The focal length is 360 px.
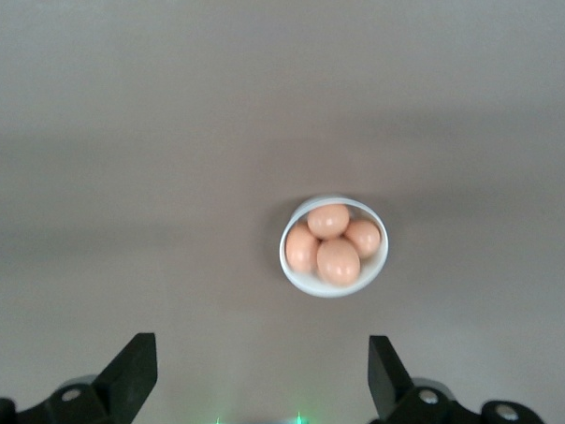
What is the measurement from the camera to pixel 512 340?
51.2 centimetres

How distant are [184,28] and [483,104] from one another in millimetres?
310

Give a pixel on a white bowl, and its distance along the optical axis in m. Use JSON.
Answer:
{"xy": [318, 288], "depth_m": 0.411}

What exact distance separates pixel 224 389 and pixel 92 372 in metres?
0.184

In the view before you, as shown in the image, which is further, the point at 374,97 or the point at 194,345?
the point at 194,345

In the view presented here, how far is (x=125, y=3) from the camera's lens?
325 mm

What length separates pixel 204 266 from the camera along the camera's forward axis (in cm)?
44.1

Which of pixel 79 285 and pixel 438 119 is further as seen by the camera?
pixel 79 285

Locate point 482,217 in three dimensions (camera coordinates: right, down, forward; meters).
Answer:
(0.241, 0.007, 0.429)

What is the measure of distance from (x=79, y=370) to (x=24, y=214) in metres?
0.235

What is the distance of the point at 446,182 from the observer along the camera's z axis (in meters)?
0.409

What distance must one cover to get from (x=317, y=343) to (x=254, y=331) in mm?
89

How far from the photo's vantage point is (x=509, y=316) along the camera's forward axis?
0.495 m

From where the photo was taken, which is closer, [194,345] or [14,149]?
[14,149]

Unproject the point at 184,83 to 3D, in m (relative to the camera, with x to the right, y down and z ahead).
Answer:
(-0.096, -0.126, 0.355)

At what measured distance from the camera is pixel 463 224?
43.2cm

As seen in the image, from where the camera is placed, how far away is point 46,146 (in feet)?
1.229

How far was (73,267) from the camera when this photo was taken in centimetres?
43.5
